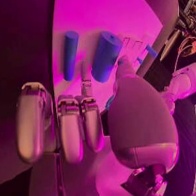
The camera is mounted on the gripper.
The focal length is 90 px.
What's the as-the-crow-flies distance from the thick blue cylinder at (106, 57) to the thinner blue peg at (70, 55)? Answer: 1.9 inches
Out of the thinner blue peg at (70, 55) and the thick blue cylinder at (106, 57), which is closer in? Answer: the thinner blue peg
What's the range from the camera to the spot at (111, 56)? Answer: 4.3 inches
